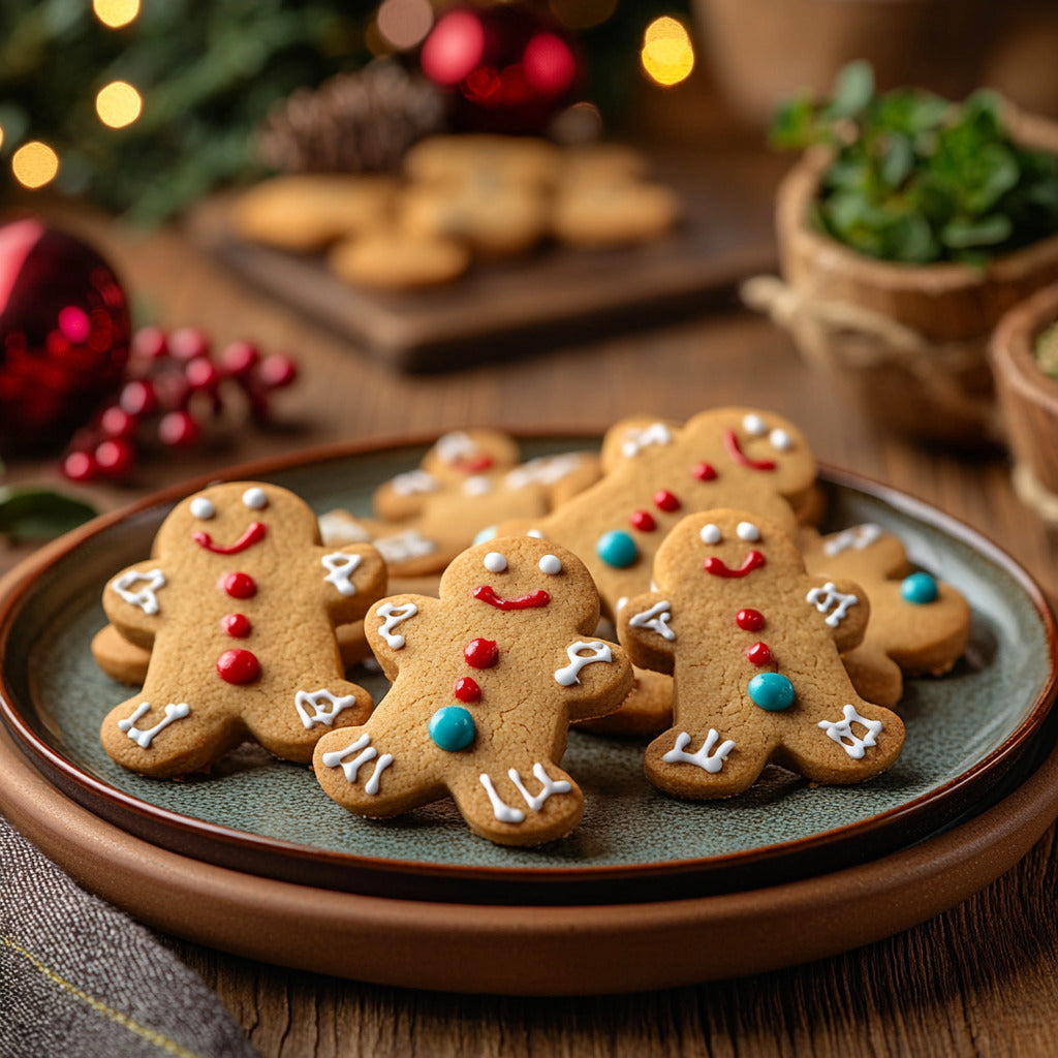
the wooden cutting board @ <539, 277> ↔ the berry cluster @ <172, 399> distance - 0.186 m
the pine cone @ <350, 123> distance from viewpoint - 0.987 m
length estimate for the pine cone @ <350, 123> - 0.090 m
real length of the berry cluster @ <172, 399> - 0.094 m
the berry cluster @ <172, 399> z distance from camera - 0.802 m
